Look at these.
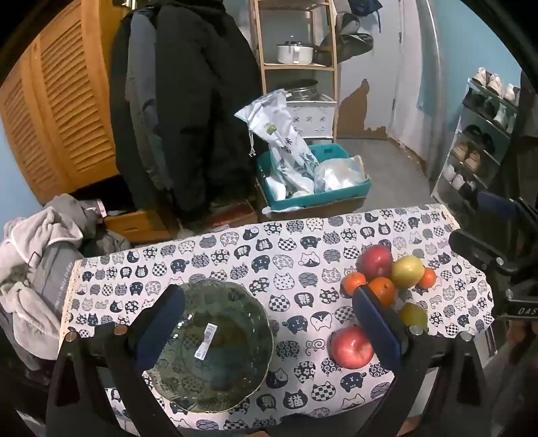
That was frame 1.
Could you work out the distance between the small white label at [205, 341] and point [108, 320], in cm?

26.2

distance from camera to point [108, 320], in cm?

33.9

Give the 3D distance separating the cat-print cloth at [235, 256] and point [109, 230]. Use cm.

80.6

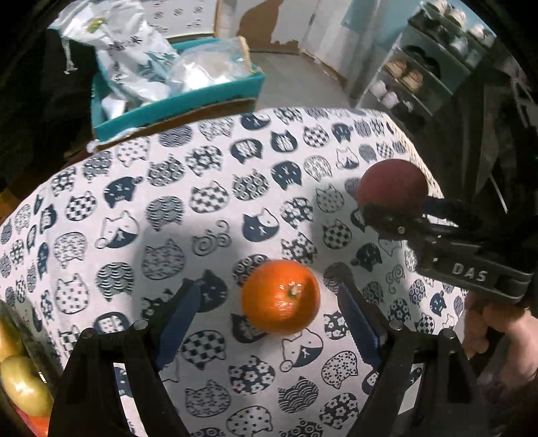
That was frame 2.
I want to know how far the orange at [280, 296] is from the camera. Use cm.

14.0

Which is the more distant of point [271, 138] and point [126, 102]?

point [126, 102]

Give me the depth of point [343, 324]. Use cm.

18.9

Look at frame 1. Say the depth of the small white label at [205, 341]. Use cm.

32.6

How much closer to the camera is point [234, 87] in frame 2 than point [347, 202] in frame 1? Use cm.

31.7

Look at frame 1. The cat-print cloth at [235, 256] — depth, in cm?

44.1

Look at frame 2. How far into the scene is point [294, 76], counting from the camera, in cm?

106.4

